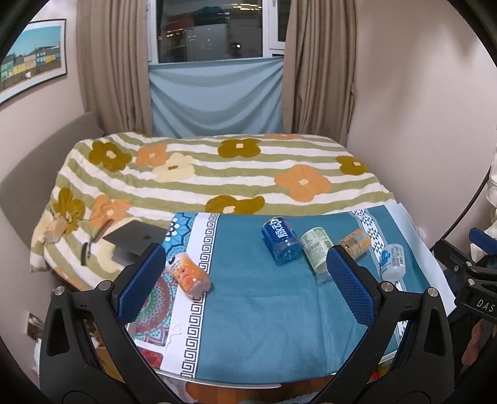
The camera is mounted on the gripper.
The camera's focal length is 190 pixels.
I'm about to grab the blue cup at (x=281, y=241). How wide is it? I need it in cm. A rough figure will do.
7

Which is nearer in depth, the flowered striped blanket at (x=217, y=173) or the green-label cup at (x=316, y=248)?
green-label cup

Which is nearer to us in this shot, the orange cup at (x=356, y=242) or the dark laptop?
orange cup

